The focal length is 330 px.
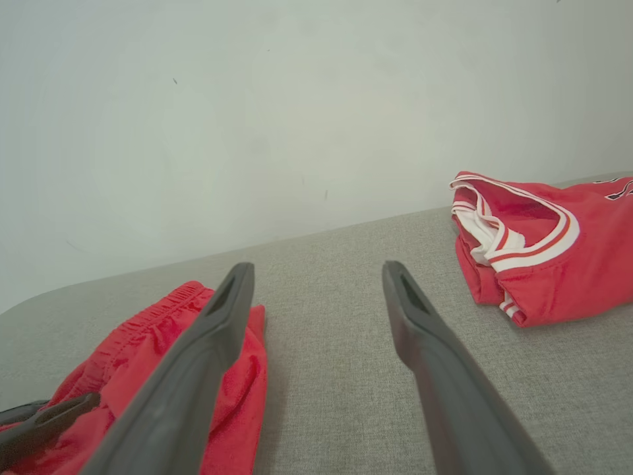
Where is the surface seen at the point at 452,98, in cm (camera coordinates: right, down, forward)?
(19.3, -19.8, 45.3)

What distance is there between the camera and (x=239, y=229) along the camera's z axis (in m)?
0.598

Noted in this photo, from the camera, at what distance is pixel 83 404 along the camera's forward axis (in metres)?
0.179

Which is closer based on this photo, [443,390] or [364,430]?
[443,390]

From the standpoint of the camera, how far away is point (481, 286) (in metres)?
0.219

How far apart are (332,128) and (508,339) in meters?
0.387

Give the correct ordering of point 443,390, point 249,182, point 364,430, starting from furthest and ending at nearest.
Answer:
point 249,182
point 364,430
point 443,390

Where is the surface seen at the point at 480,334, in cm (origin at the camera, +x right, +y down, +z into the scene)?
(10.5, 6.2, 20.6)

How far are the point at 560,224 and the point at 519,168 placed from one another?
306mm

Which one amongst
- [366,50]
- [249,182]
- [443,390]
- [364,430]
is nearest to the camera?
[443,390]

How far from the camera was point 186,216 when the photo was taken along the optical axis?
0.599 metres

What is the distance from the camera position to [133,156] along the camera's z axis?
55.8cm

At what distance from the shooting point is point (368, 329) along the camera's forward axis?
0.235m

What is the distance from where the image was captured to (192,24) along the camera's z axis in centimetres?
45.4

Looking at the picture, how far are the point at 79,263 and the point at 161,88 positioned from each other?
424 mm

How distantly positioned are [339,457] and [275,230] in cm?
44.7

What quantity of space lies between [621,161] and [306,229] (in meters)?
0.499

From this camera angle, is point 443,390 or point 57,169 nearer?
point 443,390

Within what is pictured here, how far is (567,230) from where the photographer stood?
0.222m

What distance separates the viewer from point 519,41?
0.409 metres

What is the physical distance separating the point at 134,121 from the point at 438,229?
0.496 metres

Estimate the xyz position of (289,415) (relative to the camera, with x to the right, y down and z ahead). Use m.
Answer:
(-0.016, 0.107, 0.197)
